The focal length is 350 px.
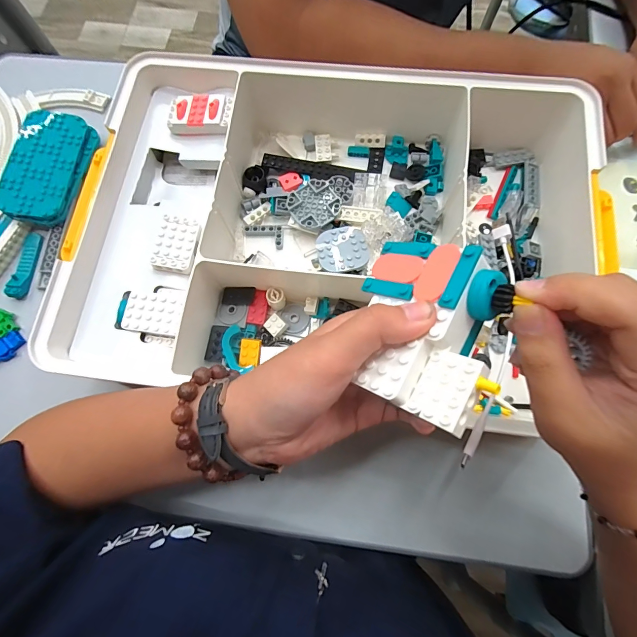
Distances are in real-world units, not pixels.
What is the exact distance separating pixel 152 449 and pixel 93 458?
35 mm

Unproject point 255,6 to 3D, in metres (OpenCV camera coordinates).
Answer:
(-0.060, -0.300, 0.341)

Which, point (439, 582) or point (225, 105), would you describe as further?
point (439, 582)

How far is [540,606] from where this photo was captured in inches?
19.86

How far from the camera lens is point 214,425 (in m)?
0.173

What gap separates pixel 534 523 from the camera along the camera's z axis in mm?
289

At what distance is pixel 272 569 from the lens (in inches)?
8.22

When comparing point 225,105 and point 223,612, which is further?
point 225,105

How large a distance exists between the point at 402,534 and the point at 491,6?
1509mm

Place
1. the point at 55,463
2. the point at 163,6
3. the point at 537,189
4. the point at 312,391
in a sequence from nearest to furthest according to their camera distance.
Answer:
the point at 312,391
the point at 55,463
the point at 537,189
the point at 163,6

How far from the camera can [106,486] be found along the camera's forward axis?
218 mm

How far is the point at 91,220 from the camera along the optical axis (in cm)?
29.2

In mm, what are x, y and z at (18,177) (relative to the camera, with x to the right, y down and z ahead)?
(-307, -144, 362)

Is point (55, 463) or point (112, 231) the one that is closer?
point (55, 463)

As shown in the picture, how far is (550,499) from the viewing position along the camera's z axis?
0.953ft

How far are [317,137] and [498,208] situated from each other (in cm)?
19.9

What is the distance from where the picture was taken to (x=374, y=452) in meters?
0.313

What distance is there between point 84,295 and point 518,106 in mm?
426

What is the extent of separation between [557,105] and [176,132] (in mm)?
354

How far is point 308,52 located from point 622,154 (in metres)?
0.344

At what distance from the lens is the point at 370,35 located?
1.135 feet

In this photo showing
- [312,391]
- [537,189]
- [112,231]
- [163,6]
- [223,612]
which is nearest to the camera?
[312,391]

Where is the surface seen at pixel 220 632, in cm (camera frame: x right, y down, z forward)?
(-4.7, 15.0, 16.8)
